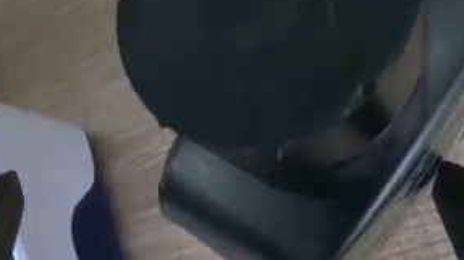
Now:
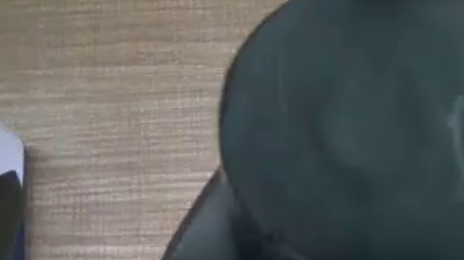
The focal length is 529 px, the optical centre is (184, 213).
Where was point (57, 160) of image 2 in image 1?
[120, 135]
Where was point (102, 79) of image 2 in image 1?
hidden
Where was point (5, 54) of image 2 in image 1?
[51, 60]
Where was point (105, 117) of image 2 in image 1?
hidden
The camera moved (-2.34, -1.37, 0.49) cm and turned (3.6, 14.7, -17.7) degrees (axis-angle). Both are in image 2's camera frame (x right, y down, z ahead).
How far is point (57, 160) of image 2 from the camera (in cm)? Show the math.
Same point in image 1: (120, 135)
Lens distortion: small
Without the rotation = (120, 135) rotated by (-3.6, -14.7, 17.7) degrees = (2, 127)
Disparity in x = 2 − 57 = -55 px
Pixels from centre = 2 − 184 = -182 px
Depth = (focal length × move right − pixels from centre × move ahead) / disparity = (529 × (-2.34) − (-182) × 0.49) / (-55) = (-1237.86 − (-89.18)) / (-55) = -1148.68 / (-55) = 20.9 cm
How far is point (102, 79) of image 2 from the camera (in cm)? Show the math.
Same point in image 1: hidden, so can't triangulate
Depth by eye ≈ 21.4 cm
